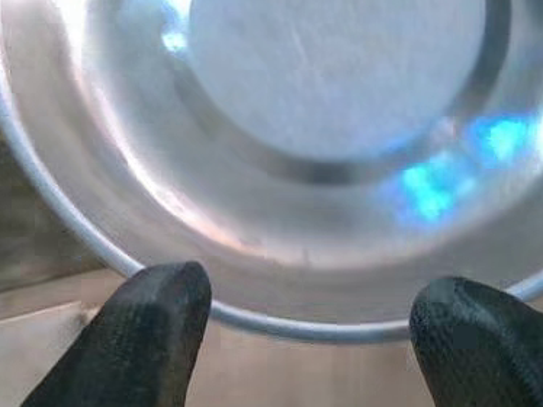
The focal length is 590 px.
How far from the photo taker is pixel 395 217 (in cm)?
16.1

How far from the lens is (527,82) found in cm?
16.2

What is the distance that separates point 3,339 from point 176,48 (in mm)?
203

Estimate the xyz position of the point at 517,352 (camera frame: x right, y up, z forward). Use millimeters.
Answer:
(30, -18, 71)

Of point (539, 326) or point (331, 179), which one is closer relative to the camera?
point (539, 326)

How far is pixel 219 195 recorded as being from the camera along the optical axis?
6.44 inches

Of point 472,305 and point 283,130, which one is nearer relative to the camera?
point 472,305

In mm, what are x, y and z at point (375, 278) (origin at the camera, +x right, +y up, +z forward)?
(27, -20, 154)

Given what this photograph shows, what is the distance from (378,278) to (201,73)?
7.3 cm

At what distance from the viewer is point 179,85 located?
0.542 feet

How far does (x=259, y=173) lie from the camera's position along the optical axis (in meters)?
0.166

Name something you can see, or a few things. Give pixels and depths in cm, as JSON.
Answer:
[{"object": "plate", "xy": [324, 89], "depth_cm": 16.3}]

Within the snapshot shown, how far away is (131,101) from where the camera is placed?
0.535ft

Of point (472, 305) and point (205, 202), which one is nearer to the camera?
point (472, 305)

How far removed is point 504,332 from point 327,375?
32.2cm

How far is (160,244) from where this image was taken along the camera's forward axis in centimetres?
14.9

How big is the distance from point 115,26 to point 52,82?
0.078 ft

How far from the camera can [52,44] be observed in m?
0.155
